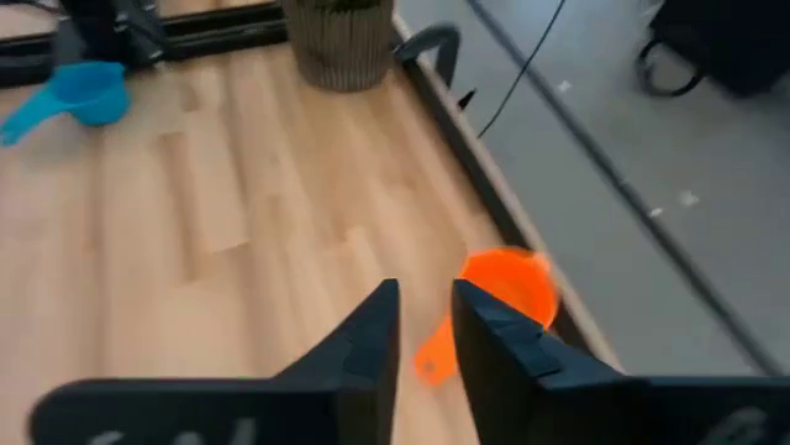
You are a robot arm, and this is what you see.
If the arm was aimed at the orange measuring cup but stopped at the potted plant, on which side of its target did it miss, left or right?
Left.
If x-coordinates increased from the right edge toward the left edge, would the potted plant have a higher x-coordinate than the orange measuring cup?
Yes.
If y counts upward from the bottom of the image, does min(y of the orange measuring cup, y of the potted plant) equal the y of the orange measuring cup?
Yes.
